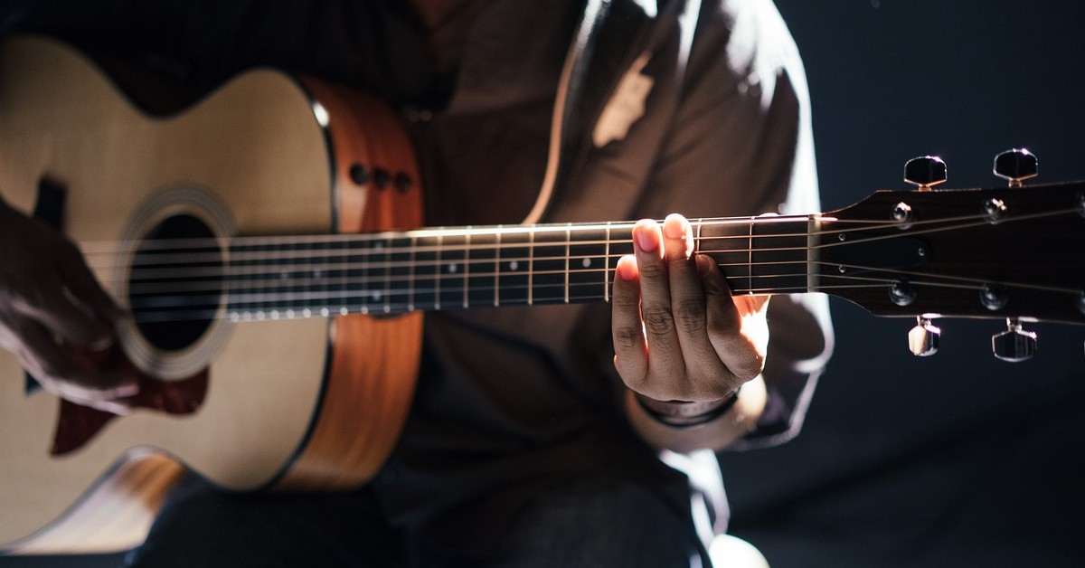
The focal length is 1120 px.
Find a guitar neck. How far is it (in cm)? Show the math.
Position in the image: (476, 269)
Opposite edges: (175, 281), (805, 250)
Size in pixels = √((805 - 175)² + (281 - 250)²) = 631 px
Physical size ≈ 40.2 cm
Distance = focal length · physical size / size in pixels = 1120 · 40.2 / 631 = 71.4 cm
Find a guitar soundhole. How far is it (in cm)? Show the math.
Position in the image: (175, 282)
Opposite edges: (166, 350), (185, 215)
Size in pixels = √((185 - 166)² + (350 - 215)²) = 136 px
Physical size ≈ 10.3 cm
Distance = focal length · physical size / size in pixels = 1120 · 10.3 / 136 = 84.8 cm
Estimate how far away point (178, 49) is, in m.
0.995
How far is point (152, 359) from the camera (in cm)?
84.2
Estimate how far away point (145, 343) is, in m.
0.852
